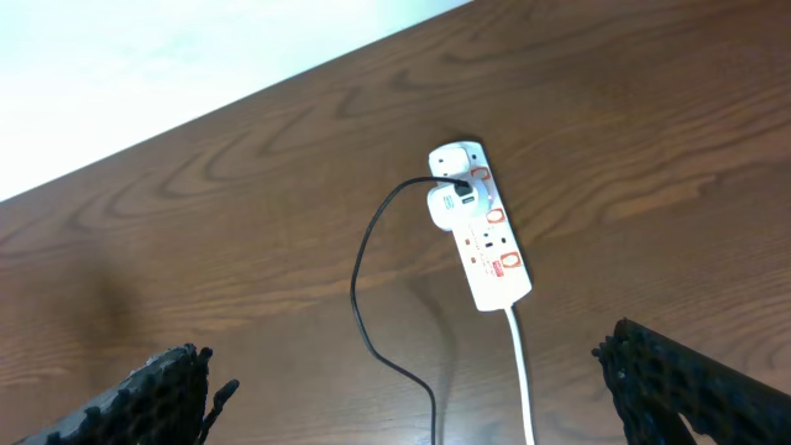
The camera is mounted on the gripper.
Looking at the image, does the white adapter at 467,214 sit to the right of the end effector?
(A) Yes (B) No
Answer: A
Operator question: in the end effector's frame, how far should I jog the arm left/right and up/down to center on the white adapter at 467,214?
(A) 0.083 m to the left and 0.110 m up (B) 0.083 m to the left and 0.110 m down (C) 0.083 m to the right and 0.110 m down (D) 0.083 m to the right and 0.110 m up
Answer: C
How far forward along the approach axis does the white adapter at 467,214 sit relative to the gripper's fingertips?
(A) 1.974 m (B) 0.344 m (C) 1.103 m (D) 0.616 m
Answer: B
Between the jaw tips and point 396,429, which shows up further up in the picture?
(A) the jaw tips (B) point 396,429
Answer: A
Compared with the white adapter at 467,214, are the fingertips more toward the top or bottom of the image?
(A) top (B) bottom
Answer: B
